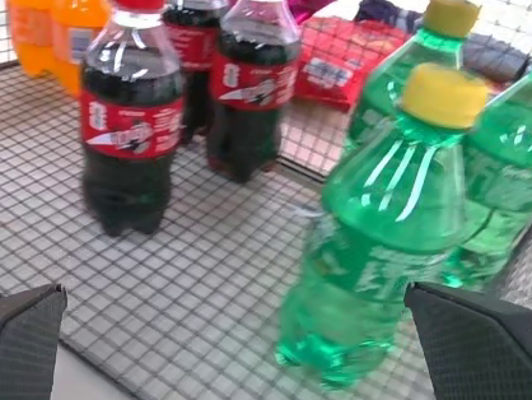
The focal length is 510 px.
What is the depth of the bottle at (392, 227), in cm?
20.6
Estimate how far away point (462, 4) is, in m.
0.28
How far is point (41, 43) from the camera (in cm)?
45.5
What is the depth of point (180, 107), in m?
0.30
